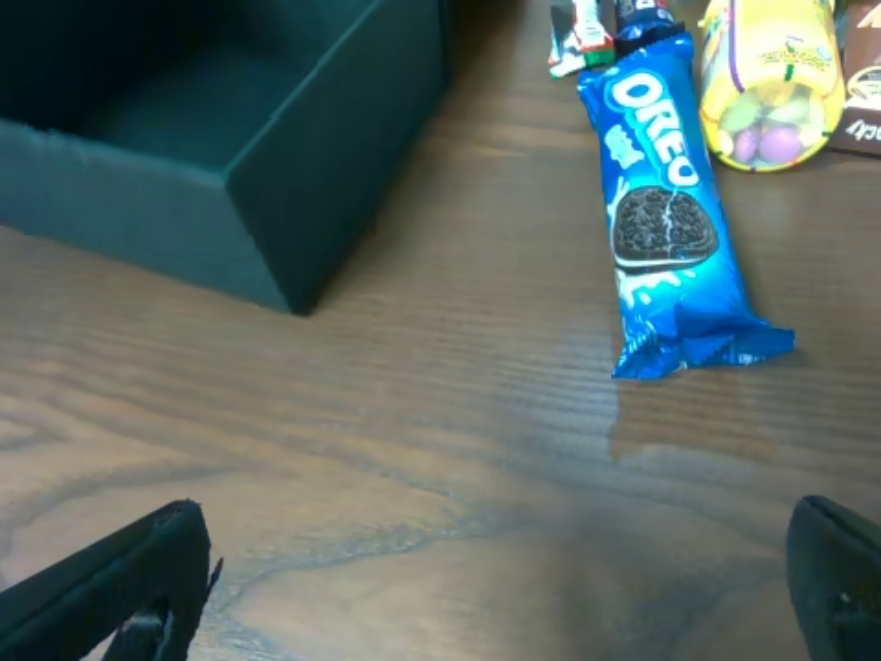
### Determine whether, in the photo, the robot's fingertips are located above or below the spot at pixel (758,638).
Above

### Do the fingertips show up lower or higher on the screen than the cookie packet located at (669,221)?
Lower

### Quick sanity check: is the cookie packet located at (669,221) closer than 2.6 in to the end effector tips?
No

